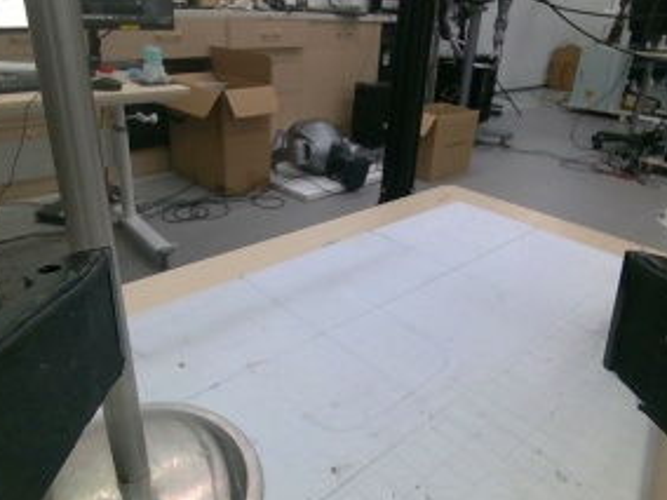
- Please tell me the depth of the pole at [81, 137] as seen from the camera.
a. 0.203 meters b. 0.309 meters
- a.
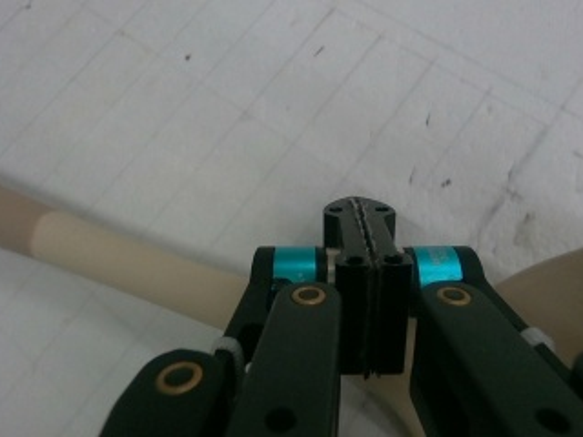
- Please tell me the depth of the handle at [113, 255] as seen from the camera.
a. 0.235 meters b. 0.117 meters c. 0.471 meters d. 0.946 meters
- b.
